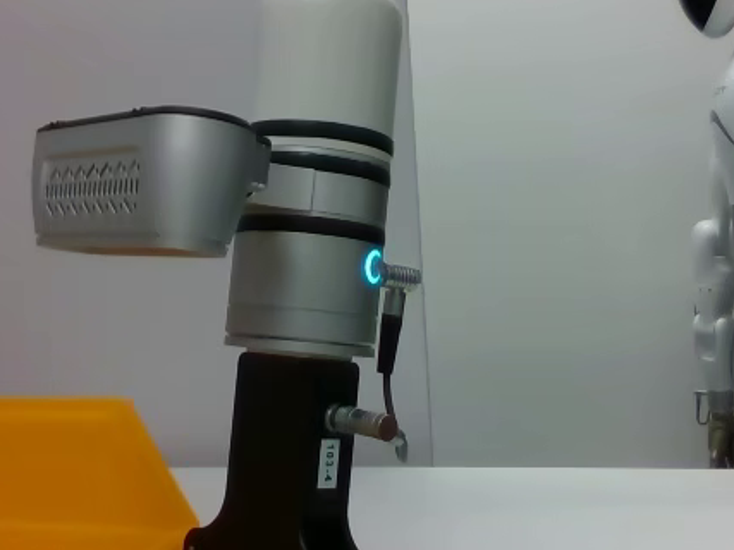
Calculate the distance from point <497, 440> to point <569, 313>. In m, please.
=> 0.34 m
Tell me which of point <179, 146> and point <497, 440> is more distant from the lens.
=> point <497, 440>
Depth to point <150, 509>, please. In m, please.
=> 0.48 m
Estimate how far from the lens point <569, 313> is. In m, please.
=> 2.39 m
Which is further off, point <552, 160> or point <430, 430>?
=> point <552, 160>
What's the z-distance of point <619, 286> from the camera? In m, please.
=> 2.38 m
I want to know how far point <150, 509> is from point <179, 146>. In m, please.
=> 0.23 m
